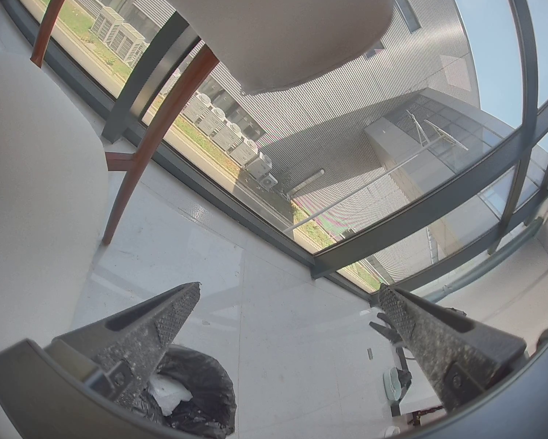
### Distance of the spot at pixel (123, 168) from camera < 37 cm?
yes

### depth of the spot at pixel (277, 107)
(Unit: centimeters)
around 68.9 cm

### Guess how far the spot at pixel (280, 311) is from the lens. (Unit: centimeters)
around 101.6 cm

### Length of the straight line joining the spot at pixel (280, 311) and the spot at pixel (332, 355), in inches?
around 24.0 in

